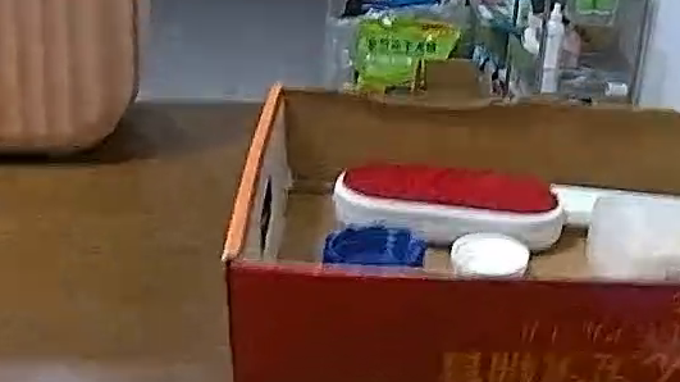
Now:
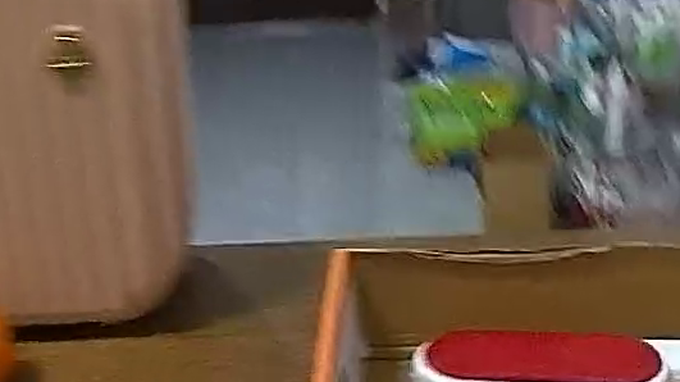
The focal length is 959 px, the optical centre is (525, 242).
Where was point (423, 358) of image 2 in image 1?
[341, 182]
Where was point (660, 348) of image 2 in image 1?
[558, 191]
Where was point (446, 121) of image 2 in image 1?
[387, 56]
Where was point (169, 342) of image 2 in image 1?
[113, 171]
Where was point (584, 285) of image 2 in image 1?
[494, 134]
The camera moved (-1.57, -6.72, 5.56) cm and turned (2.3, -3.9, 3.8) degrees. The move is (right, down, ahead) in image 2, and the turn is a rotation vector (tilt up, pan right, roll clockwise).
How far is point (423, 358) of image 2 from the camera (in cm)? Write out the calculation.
In image 1: (341, 182)
Lens distortion: small
Without the rotation = (341, 182) rotated by (-2.3, 3.9, -3.8) degrees = (406, 231)
Parallax in y = 231 - 358 = -127 px
Pixels from centre = 231 - 242 = -11 px
Depth = (focal length * move down - pixels from centre * move ahead) / parallax = (959 * (-6.72) - (-11) * 5.56) / (-127) = (-6444.48 - (-61.16)) / (-127) = -6383.32 / (-127) = 50.3 cm
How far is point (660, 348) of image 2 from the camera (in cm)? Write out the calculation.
In image 1: (558, 191)
Lens distortion: small
Without the rotation = (558, 191) rotated by (-2.3, 3.9, -3.8) degrees = (621, 225)
Parallax in y = 225 - 348 = -123 px
Pixels from centre = 225 - 242 = -17 px
Depth = (focal length * move down - pixels from centre * move ahead) / parallax = (959 * (-6.72) - (-17) * 5.56) / (-123) = (-6444.48 - (-94.52)) / (-123) = -6349.96 / (-123) = 51.6 cm
